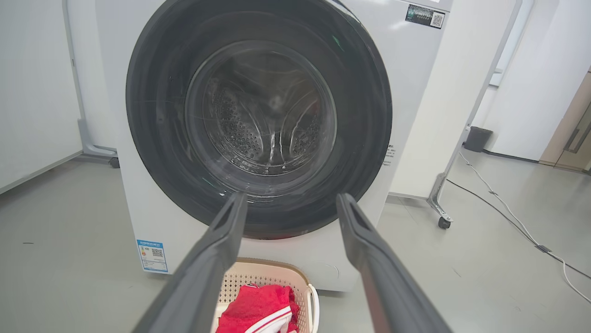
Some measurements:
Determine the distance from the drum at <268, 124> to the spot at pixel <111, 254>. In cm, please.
The drum at <268, 124> and the spot at pixel <111, 254> are 60.0 cm apart.
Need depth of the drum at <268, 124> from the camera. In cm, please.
Relative to the camera, the drum at <268, 124> sits at a depth of 45.9 cm.
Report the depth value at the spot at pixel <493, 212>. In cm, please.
The depth of the spot at pixel <493, 212> is 127.7 cm.
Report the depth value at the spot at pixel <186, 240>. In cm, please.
The spot at pixel <186, 240> is at a depth of 52.5 cm.
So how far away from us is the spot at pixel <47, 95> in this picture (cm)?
In this image, the depth of the spot at pixel <47, 95> is roughly 79.1 cm.
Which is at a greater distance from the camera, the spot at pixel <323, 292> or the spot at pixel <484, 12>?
For the spot at pixel <323, 292> versus the spot at pixel <484, 12>, the deeper object is the spot at pixel <484, 12>.
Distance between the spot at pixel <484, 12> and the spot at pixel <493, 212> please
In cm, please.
As the crow flies, the spot at pixel <484, 12> to the spot at pixel <493, 212> is 104.5 cm.
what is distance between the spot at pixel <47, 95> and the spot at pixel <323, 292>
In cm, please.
A string stretched from the spot at pixel <47, 95> to the spot at pixel <323, 292> would measure 119.1 cm.
